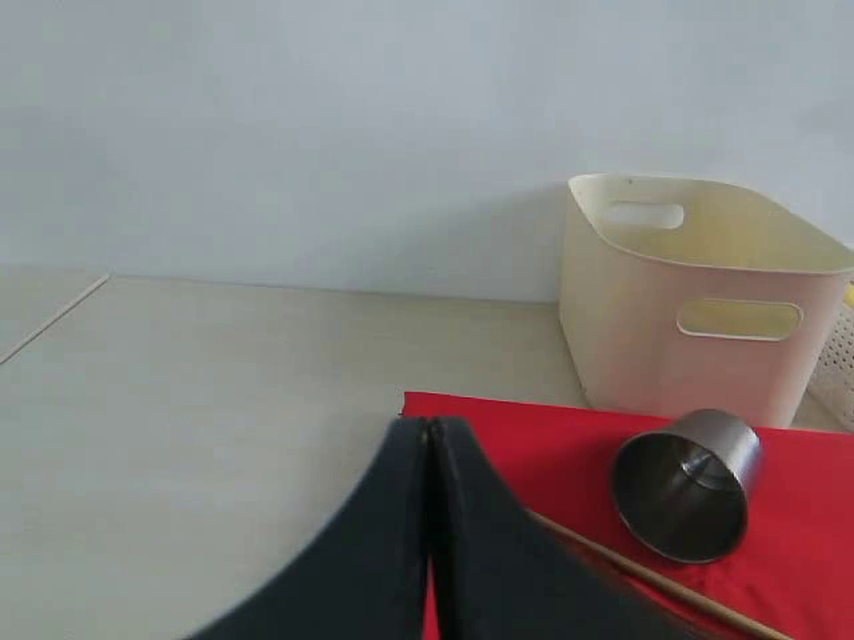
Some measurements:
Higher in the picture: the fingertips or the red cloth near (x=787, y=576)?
the fingertips
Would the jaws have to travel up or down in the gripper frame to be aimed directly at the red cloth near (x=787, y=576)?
down
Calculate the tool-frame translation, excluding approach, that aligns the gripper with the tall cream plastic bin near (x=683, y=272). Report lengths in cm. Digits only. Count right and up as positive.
16.4, -6.6
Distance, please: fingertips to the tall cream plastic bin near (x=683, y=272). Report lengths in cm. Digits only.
34.7
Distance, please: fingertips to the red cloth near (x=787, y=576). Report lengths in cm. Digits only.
32.4
